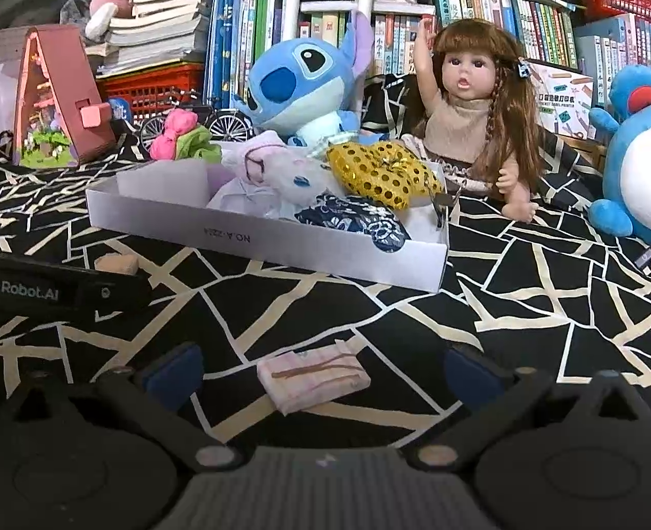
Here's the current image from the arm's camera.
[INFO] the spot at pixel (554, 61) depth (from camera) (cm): 46
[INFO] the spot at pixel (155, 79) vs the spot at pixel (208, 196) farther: spot at pixel (155, 79)
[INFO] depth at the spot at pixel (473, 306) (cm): 23
